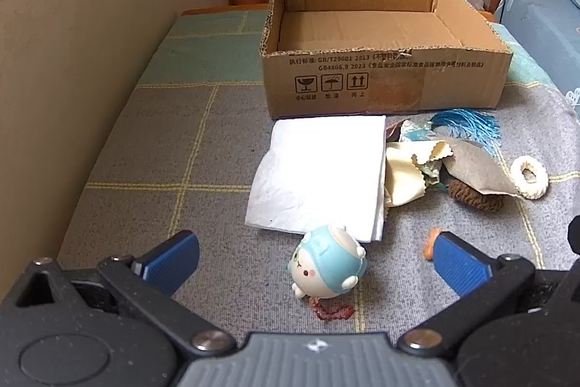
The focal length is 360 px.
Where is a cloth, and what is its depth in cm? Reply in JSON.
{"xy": [319, 171], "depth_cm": 28.2}
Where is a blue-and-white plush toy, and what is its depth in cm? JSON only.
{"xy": [327, 263], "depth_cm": 21.2}
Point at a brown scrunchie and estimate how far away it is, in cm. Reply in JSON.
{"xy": [459, 191], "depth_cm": 27.4}
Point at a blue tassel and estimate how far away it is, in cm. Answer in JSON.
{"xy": [467, 124], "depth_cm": 35.9}
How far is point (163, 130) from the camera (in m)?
0.360
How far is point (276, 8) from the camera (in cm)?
43.9
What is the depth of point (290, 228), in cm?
26.1
